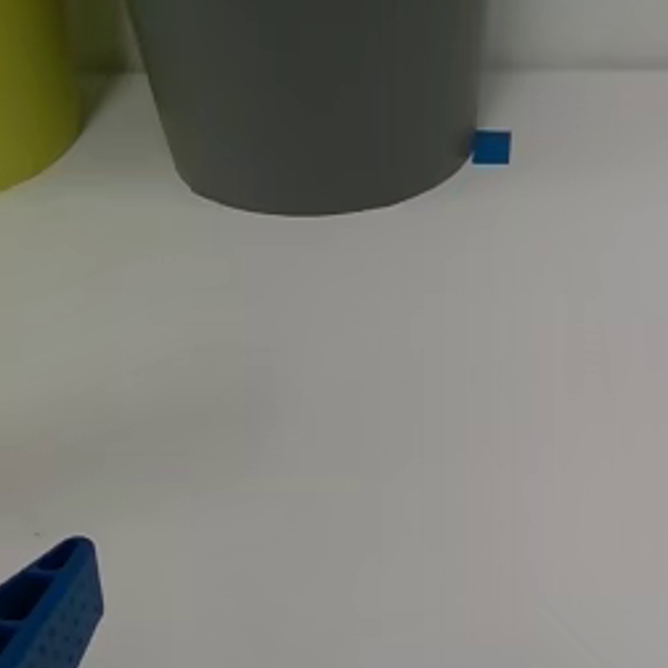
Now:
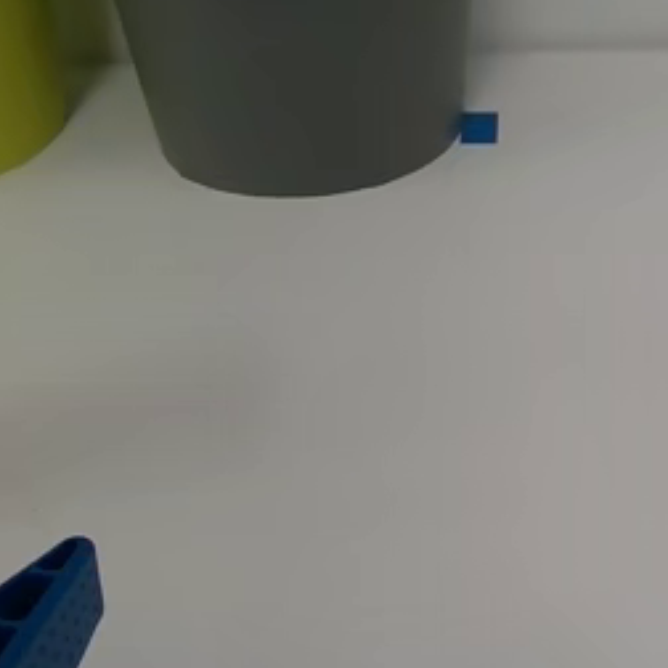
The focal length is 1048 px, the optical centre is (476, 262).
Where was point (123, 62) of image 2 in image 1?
[137, 72]
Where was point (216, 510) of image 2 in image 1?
[219, 536]
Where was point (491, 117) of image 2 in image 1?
[504, 136]
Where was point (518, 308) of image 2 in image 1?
[526, 334]
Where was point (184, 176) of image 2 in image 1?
[196, 191]
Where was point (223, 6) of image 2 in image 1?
[238, 25]
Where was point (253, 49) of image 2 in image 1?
[266, 67]
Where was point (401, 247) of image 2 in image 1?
[411, 269]
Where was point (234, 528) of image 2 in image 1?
[237, 555]
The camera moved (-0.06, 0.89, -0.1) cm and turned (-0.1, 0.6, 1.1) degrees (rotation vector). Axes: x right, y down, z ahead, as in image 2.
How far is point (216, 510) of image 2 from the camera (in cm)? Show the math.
Match in image 1: (219, 536)
Lens distortion: small
Corrected for the turn = (219, 536) rotated by (0.1, -0.6, -1.1) degrees = (213, 540)
Shift in y = 540 - 510 = 30 px
Pixels from centre = 540 - 262 = 278 px
Depth = (focal length * move down - pixels from centre * move ahead) / shift = (1048 * 0.89 - 278 * (-0.1)) / 30 = (932.72 - (-27.8)) / 30 = 960.52 / 30 = 32.0 cm
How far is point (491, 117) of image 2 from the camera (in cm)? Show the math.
Match in image 1: (504, 136)
Lens distortion: small
Corrected for the turn = (504, 136) rotated by (0.1, -0.6, -1.1) degrees = (491, 134)
Shift in y = 134 - 117 = 17 px
Pixels from centre = 134 - 262 = -128 px
Depth = (focal length * move down - pixels from centre * move ahead) / shift = (1048 * 0.89 - (-128) * (-0.1)) / 17 = (932.72 - 12.8) / 17 = 919.92 / 17 = 54.1 cm
